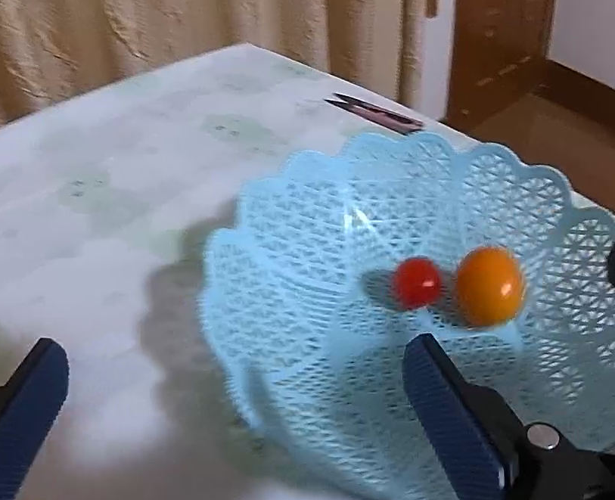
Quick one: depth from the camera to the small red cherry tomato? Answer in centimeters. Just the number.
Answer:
23.6
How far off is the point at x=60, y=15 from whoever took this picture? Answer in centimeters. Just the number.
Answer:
56.0
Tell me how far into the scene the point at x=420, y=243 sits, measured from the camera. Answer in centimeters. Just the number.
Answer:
27.1
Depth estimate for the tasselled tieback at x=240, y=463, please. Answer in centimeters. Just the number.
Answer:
not in view
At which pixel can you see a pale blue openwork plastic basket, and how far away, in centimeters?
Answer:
x=301, y=320, 23.0 centimeters
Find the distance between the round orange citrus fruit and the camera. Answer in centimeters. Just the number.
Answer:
21.4
